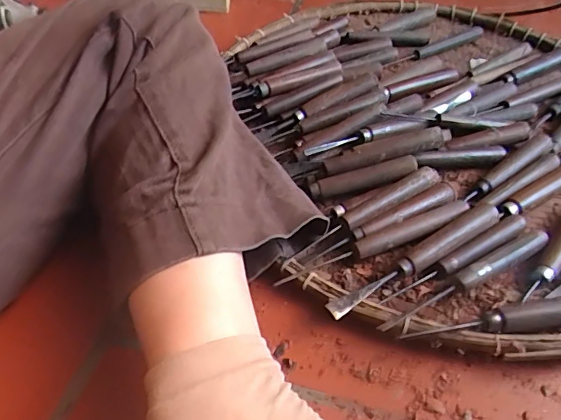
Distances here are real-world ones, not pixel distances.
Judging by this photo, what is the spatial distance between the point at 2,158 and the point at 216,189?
5.58 inches

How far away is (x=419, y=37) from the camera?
655 mm

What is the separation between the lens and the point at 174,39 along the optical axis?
38.9 centimetres

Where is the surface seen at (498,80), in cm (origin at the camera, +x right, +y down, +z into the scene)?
(27.0, -16.1, 59.2)

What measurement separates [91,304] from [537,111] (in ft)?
1.695

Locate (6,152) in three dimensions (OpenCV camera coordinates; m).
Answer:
(-0.182, -0.038, 0.317)

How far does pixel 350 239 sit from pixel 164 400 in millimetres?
225

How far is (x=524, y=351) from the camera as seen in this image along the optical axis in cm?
34.4

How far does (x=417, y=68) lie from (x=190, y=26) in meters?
0.317

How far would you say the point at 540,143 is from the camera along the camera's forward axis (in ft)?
1.633

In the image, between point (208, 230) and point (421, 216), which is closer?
point (208, 230)

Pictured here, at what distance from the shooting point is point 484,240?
16.26 inches

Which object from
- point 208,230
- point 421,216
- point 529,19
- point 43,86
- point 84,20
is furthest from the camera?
point 529,19

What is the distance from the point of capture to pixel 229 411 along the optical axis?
230 millimetres

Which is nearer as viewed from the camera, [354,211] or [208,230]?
[208,230]

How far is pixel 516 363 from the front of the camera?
0.358 m

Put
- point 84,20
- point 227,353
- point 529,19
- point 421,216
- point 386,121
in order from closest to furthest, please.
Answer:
point 227,353, point 84,20, point 421,216, point 386,121, point 529,19

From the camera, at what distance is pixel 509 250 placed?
40.7 centimetres

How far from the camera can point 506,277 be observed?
1.321ft

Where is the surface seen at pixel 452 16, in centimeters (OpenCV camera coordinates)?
(25.0, -28.3, 69.3)

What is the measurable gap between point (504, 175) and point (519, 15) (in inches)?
12.42

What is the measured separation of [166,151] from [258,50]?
0.302 metres
